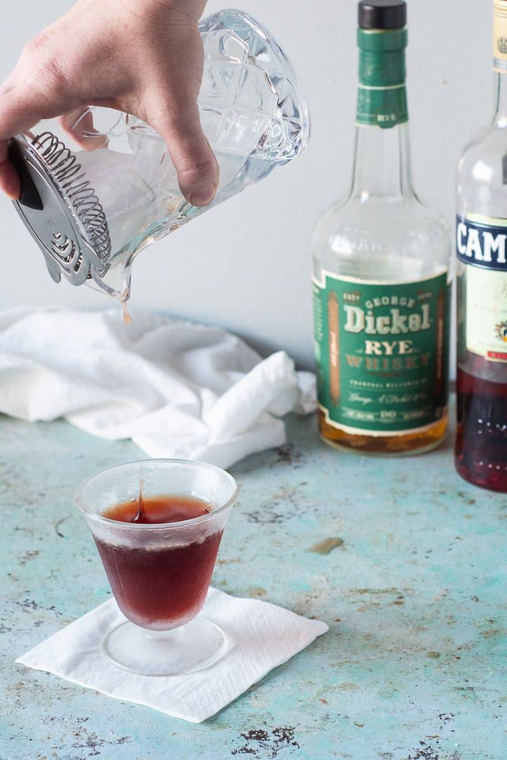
Relative to pixel column 100, row 73, the bottle neck near column 382, row 118 is further back by 24 centimetres.
The green bottle label near column 381, row 353 is at a depth of 107 centimetres.
Along the camera's viewing axis, the glass foot base near column 166, row 648 is 87 centimetres out.
The distance of the green bottle label near column 381, row 353 from the glass foot base near column 166, row 648 is about 29 centimetres.
The segment joining the white cloth napkin near column 191, row 691 and the bottle neck near column 382, row 118 has a length of 40 centimetres.
The distance from the camera to the white cloth napkin near column 191, row 691 comes out to 83 centimetres.
Looking through the camera, pixel column 146, row 16 is about 78 centimetres away.
